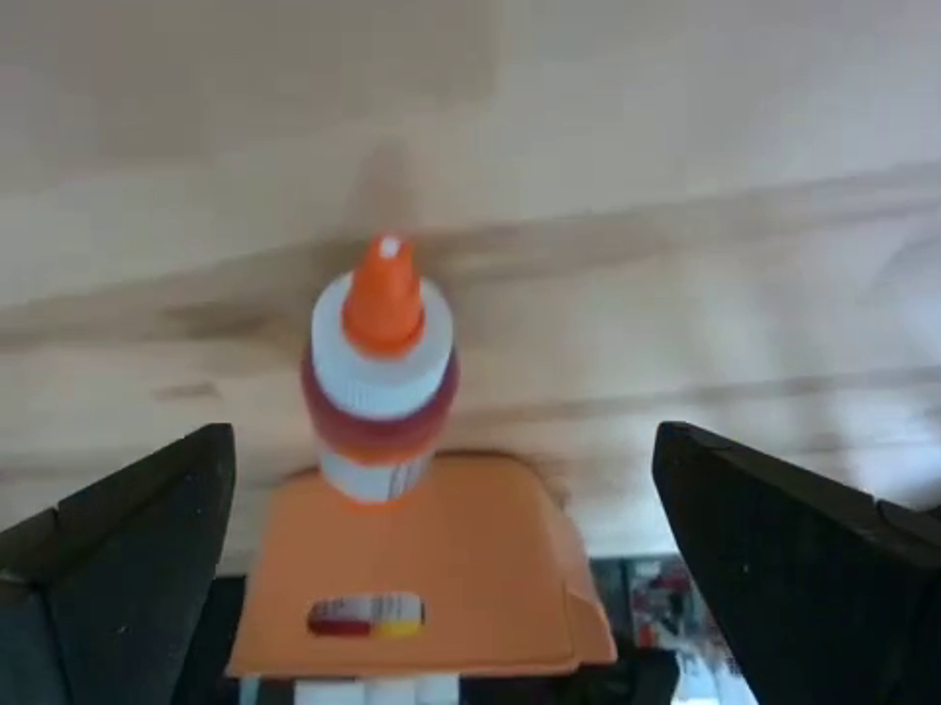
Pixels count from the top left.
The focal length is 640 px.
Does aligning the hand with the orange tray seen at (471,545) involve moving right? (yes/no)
yes
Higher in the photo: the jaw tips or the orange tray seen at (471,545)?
the jaw tips
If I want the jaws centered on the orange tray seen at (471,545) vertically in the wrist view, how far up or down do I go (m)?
down: 0.097 metres
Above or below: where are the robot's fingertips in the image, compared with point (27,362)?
below
